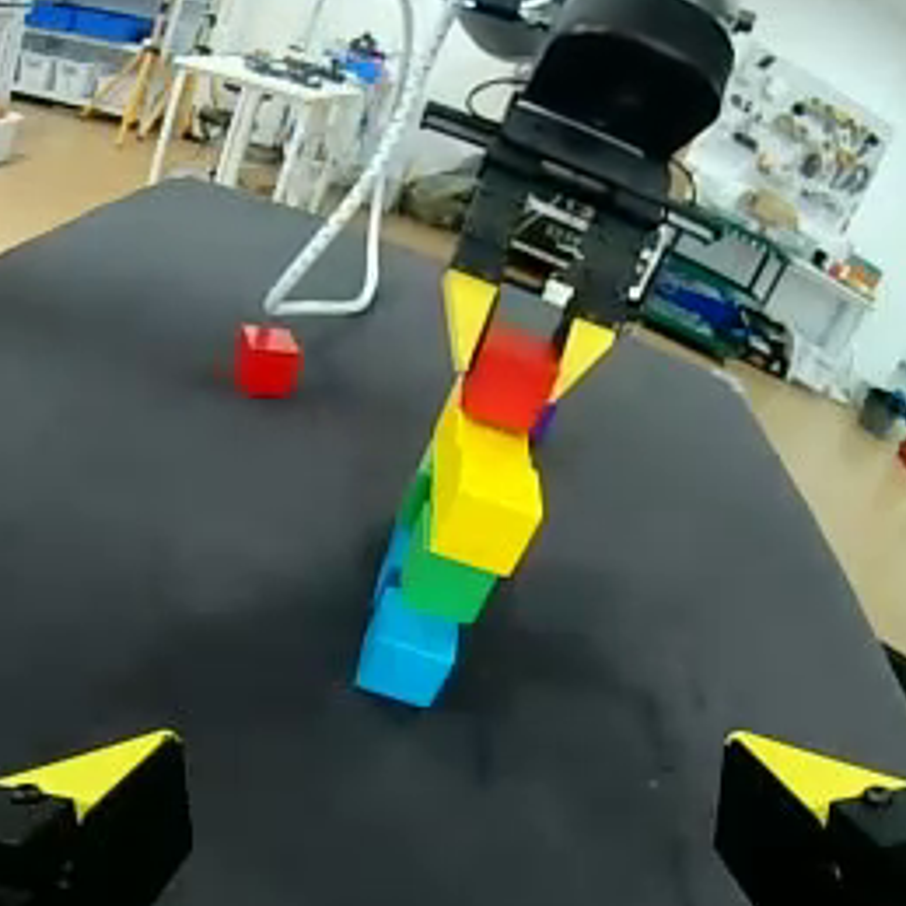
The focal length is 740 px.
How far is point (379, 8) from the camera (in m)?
3.576
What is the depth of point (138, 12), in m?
3.443
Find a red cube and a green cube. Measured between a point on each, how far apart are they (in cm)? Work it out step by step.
Red cube: pixel (515, 369), depth ~ 27.8 cm
Green cube: pixel (446, 589), depth ~ 26.8 cm
Gap across the image ~ 8.6 cm
Depth gap = 27.8 - 26.8 = 1.0 cm
Total distance = sqrt(gap across the image**2 + depth gap**2) = sqrt(8.6**2 + 1.0**2) = 8.7 cm
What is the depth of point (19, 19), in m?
2.946
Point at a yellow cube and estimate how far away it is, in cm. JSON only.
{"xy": [484, 519], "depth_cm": 25.0}
